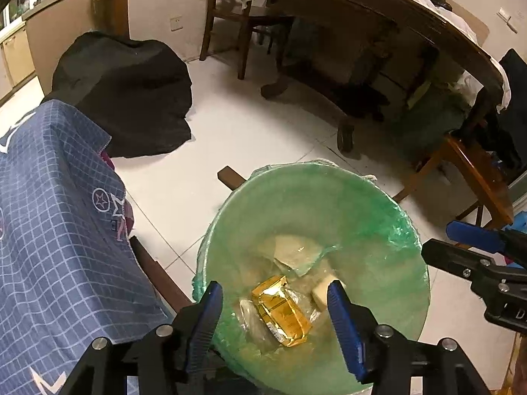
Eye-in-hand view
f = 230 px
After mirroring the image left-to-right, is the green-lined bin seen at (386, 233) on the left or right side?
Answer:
left
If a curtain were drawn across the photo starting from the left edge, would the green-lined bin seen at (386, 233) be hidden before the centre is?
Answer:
no
